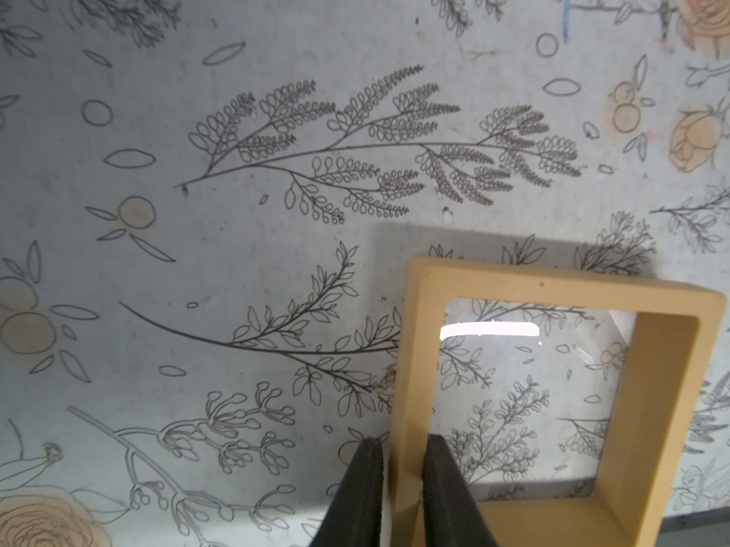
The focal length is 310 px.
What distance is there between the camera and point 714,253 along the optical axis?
0.091m

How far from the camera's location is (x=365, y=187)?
8.5 centimetres

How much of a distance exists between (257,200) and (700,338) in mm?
128

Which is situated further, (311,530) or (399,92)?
(311,530)

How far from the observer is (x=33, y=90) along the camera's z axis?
0.080 metres

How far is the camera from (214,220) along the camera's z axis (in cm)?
8.6

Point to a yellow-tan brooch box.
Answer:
[555,290]

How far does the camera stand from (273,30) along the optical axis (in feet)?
0.257

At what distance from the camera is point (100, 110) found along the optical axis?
8.1 centimetres

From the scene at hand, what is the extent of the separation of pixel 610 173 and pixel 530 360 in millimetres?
59

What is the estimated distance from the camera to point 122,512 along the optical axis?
0.101 m

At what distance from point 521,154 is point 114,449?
0.469ft

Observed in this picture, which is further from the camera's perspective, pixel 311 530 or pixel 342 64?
pixel 311 530

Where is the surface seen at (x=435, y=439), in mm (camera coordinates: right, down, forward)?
(20, 44, 85)

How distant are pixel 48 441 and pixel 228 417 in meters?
0.049

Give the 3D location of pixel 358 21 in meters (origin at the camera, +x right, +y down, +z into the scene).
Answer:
(-0.001, -0.060, 0.078)

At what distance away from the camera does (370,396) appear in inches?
3.78
